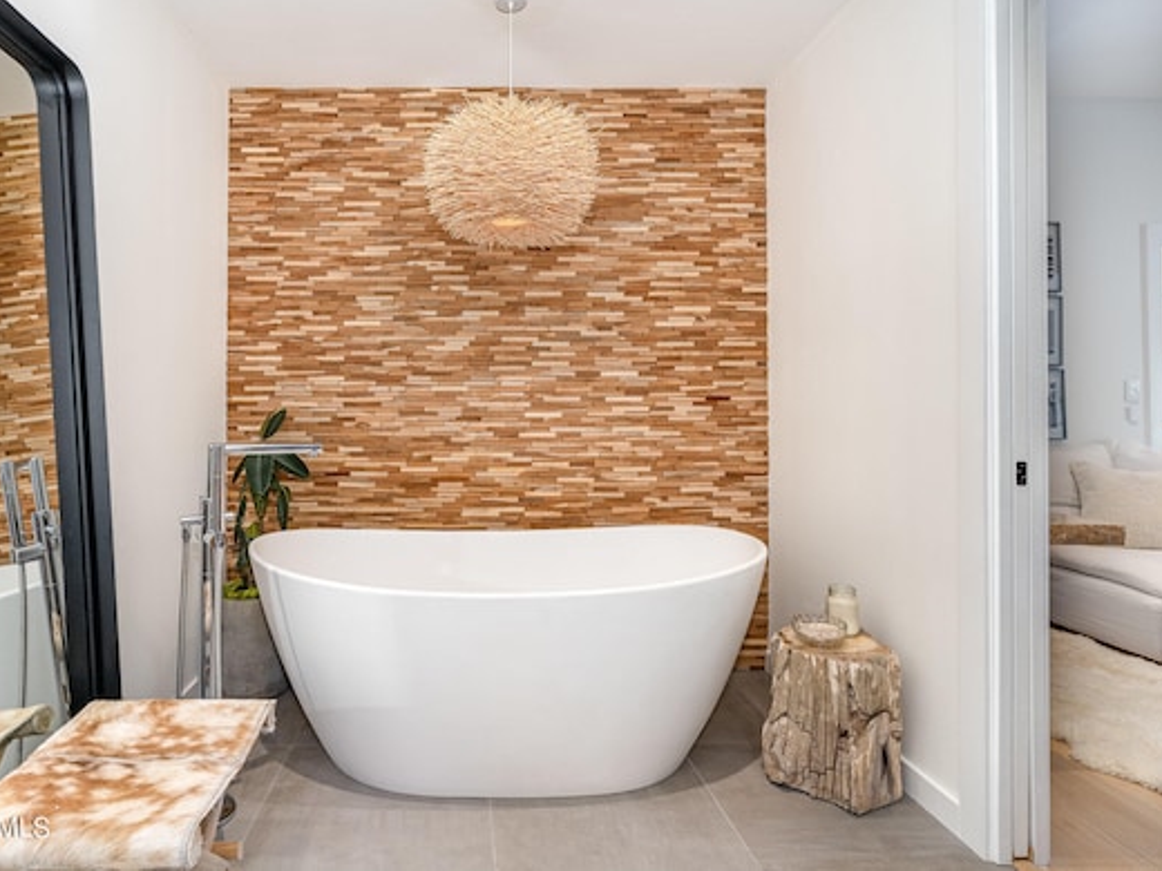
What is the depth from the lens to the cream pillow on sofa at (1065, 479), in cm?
202.1
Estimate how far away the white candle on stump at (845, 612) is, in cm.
258.8
